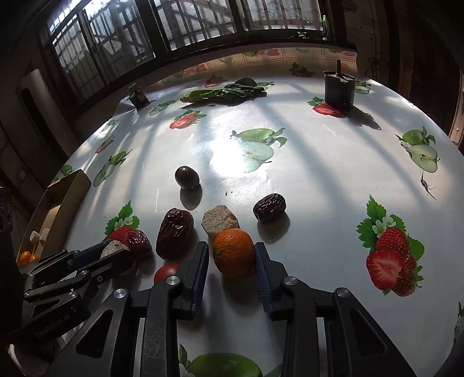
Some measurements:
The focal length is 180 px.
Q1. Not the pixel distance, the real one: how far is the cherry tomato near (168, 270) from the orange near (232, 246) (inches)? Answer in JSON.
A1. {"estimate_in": 1.9}

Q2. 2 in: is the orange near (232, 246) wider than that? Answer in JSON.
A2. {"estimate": false}

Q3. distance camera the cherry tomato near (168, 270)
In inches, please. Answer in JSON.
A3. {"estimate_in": 4.3}

